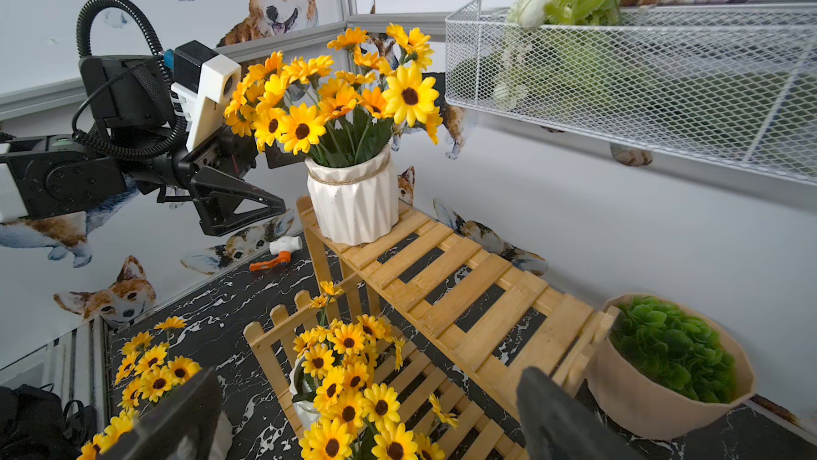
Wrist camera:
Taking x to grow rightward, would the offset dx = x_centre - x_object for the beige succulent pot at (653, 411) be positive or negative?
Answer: Negative
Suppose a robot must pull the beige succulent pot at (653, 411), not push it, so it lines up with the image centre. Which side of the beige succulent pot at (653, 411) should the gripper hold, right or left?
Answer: Left
